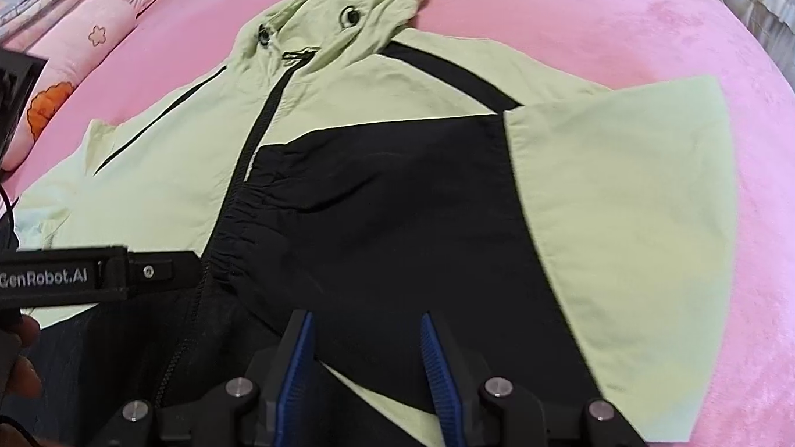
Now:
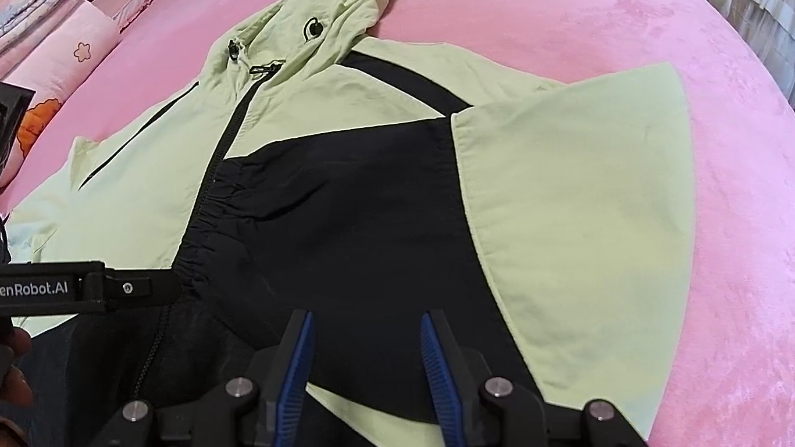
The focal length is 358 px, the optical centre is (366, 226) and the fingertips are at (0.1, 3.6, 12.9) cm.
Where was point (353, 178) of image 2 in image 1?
[407, 172]
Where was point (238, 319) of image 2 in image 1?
[279, 317]
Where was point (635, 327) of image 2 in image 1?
[686, 331]
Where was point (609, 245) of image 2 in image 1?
[661, 250]
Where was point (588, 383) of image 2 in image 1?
[645, 385]
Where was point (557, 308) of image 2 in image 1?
[617, 311]
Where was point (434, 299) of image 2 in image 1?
[489, 298]
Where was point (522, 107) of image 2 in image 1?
[576, 109]
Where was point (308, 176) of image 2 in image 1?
[356, 168]
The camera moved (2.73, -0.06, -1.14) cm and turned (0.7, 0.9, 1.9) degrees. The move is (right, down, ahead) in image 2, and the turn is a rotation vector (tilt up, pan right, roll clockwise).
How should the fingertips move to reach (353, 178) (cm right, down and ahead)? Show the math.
In image 1: (407, 172)
Lens distortion: small
Corrected for the turn = (407, 172) rotated by (-0.7, -0.9, -1.9) degrees = (400, 175)
Shift in x = 400 - 353 = 47 px
Pixels from centre = 400 - 366 = 34 px
Depth = (focal length · move right - pixels from centre · move ahead) / shift = (358 · 2.73 - 34 · (-1.14)) / 47 = (977.34 - (-38.76)) / 47 = 1016.1 / 47 = 21.6 cm
Right of the camera = (x - centre x) · depth / focal length = (353 - 366) · 21.6 / 358 = -0.8 cm
Down from the camera = (y - centre y) · depth / focal length = (178 - 226) · 21.6 / 358 = -2.9 cm
From the fingertips = (right, down, depth) - fingertips = (-0.8, -2.9, 21.6) - (0.1, 3.6, 12.9) = (-0.9, -6.5, 8.7) cm
Between the fingers? no
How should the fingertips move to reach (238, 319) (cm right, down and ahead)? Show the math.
In image 1: (279, 317)
Lens distortion: too large to triangulate
Depth ≈ 19.4 cm
Right of the camera ≈ -7.5 cm
Down from the camera ≈ 5.4 cm
From the fingertips = (right, down, depth) - fingertips = (-7.5, 5.4, 19.4) - (0.1, 3.6, 12.9) = (-7.6, 1.8, 6.5) cm
Between the fingers? no
